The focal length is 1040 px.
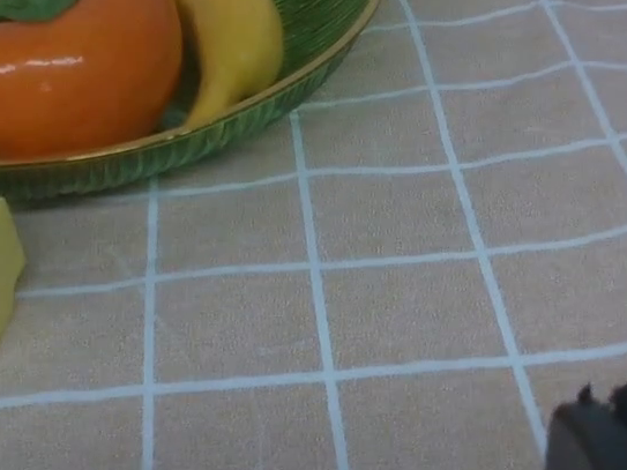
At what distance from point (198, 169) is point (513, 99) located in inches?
4.25

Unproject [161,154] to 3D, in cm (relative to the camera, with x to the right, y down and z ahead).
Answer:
(-4.4, -2.4, 30.2)

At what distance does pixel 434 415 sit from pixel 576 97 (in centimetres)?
13.9

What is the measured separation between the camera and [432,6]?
401mm

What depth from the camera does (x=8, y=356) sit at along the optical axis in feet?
0.933

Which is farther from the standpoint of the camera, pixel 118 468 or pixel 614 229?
pixel 614 229

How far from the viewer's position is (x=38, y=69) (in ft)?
0.944

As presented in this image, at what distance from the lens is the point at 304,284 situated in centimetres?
30.0

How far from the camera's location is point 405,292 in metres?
0.298

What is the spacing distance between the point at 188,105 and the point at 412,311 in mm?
104

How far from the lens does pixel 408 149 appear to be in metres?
0.341

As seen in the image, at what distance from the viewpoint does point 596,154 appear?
0.336 m

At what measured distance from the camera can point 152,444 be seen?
26.3cm

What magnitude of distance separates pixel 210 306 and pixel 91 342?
35mm

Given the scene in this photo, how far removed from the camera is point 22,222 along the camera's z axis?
0.323 metres

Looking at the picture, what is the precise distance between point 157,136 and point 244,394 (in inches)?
3.03

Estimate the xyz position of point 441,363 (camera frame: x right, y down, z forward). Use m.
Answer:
(0.033, 0.034, 0.280)

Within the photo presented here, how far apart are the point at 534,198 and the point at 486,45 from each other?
82mm

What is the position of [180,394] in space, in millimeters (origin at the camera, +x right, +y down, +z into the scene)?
(-35, 42, 274)

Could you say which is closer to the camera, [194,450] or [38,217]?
[194,450]

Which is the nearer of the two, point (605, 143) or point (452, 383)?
point (452, 383)
